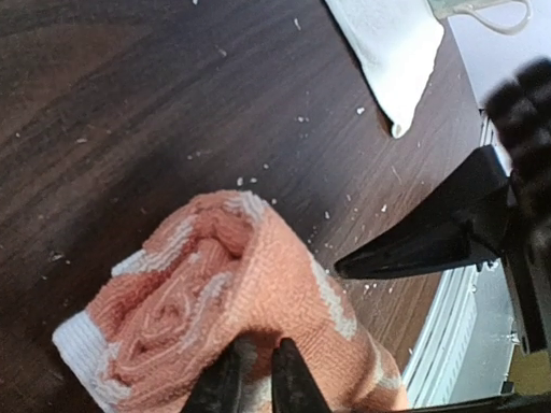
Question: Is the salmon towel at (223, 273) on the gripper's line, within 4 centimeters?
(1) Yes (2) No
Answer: 1

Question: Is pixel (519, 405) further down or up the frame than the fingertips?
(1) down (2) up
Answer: 1

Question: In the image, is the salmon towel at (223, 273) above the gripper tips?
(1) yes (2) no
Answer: 1

